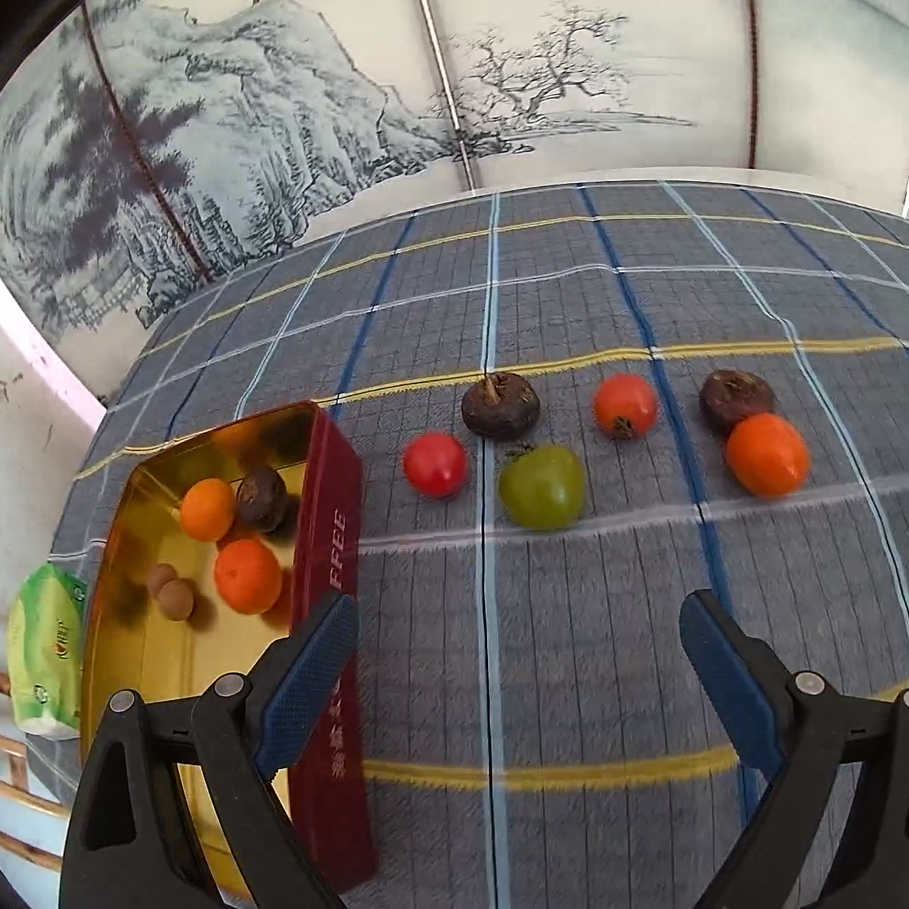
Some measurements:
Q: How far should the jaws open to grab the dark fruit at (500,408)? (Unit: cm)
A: 4 centimeters
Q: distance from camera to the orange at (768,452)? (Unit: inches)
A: 6 inches
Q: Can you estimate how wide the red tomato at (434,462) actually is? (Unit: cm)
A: 3 centimeters
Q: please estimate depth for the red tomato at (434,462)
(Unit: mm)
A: 200 millimeters
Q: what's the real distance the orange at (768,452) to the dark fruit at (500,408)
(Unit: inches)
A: 5 inches
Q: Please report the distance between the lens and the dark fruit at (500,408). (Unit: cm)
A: 21 centimeters
